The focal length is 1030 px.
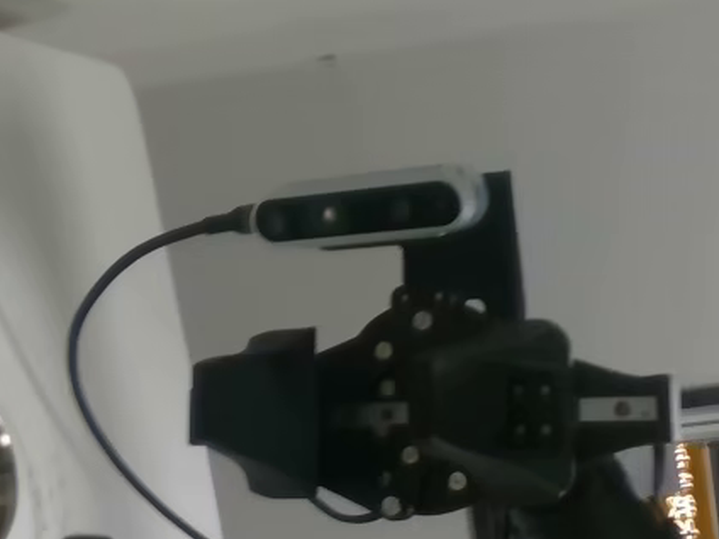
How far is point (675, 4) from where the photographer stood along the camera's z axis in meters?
0.901

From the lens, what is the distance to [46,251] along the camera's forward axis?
0.704m

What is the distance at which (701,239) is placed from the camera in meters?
0.914

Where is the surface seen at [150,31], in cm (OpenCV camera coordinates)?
(-16.1, -18.3, 81.2)

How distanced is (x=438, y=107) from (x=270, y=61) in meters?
0.156

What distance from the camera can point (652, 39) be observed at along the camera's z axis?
0.907 metres

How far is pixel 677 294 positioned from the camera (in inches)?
36.23

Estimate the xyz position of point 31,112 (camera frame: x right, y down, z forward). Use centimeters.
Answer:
(-22.2, -10.6, 71.6)

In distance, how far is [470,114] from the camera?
0.933m

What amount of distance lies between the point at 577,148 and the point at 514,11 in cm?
13.6

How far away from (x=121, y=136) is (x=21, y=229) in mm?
207

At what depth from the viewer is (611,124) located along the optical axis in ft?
3.011

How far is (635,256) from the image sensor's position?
36.34 inches

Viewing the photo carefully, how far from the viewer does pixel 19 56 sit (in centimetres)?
71.5

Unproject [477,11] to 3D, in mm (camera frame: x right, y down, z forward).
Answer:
(97, -212, 857)

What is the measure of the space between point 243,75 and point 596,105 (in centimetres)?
31.9

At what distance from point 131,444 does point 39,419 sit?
0.461 feet

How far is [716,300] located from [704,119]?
6.32 inches
